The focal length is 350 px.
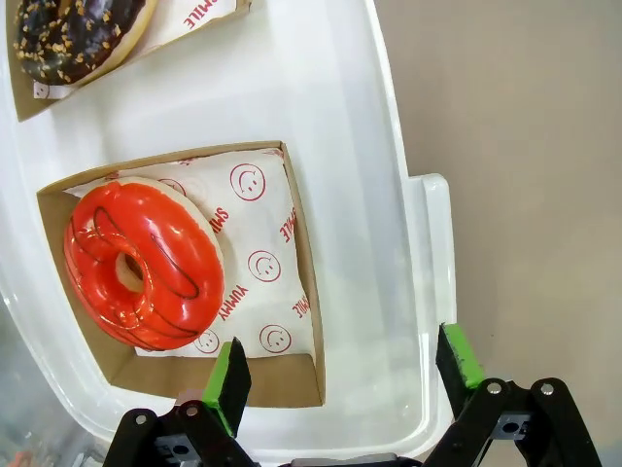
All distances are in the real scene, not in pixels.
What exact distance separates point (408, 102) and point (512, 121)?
54mm

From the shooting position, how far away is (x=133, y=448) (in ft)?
0.26

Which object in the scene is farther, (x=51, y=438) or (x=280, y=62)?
(x=51, y=438)

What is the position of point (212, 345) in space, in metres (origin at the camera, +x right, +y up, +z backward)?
(-0.058, -0.064, -0.199)

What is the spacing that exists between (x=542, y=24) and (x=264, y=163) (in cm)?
16.0

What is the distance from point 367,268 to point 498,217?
73 millimetres

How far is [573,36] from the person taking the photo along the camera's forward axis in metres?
0.12

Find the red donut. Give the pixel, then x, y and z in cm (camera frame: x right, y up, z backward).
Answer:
(143,264), at (-7.5, -1.2, -14.7)

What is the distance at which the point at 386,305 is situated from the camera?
178 mm

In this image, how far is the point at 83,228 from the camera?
0.15 m

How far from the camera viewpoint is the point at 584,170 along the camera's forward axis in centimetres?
14.7

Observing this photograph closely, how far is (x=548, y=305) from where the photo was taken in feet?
0.57

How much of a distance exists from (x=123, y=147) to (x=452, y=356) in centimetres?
18.4

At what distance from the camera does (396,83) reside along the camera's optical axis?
0.15m

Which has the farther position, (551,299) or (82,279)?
(551,299)

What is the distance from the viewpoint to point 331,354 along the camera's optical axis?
192 mm

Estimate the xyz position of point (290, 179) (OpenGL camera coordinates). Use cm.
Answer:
(-0.8, 2.6, -15.3)

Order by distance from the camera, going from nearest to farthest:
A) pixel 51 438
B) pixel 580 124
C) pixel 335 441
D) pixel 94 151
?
pixel 580 124, pixel 94 151, pixel 335 441, pixel 51 438
